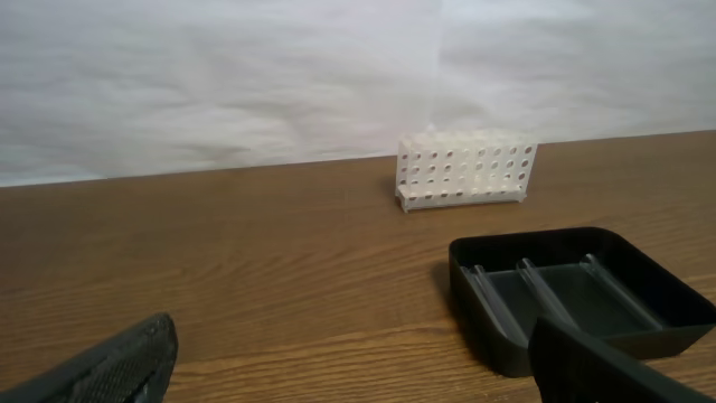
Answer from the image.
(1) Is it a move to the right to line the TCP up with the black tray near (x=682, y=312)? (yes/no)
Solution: Yes
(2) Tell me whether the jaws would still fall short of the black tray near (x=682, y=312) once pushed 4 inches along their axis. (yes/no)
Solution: Yes
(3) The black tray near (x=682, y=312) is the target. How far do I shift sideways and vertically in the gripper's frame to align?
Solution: Right 10.7 inches, down 5.5 inches
